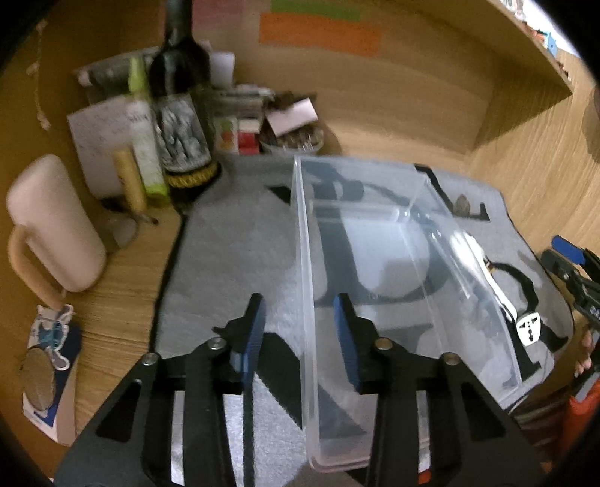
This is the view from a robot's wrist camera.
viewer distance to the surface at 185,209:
26.0 cm
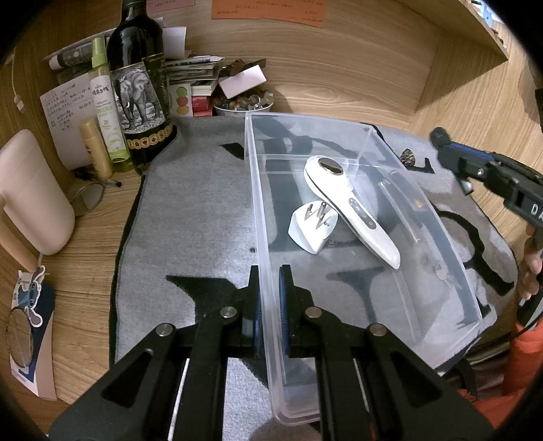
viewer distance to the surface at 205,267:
17.3 cm
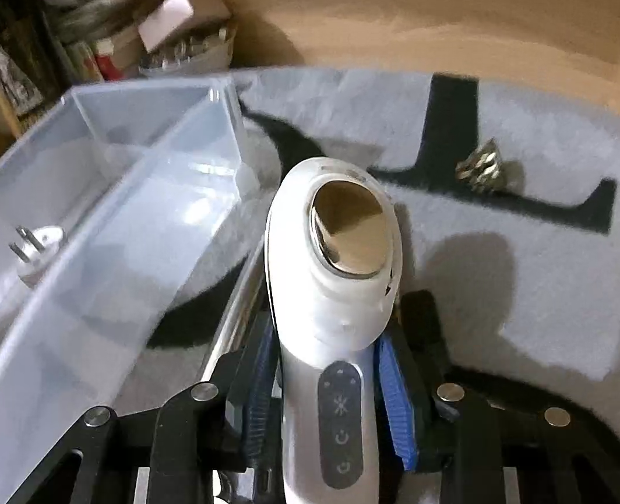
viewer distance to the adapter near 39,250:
17.4 cm
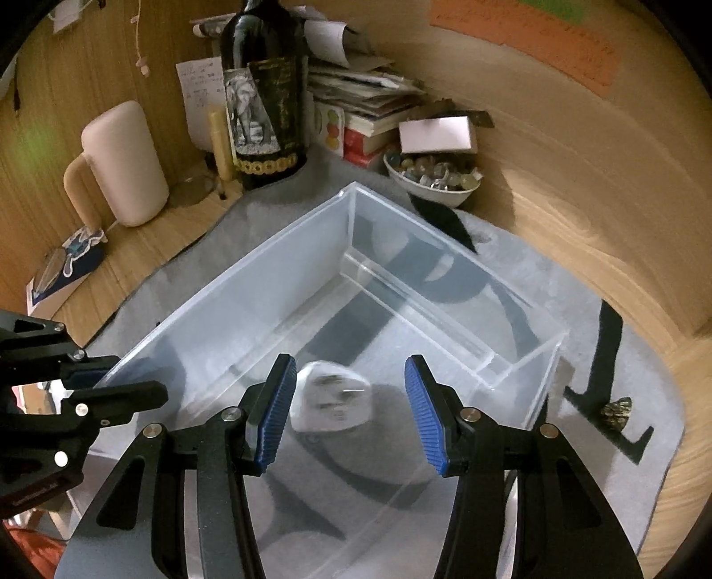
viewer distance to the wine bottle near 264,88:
16.8 cm
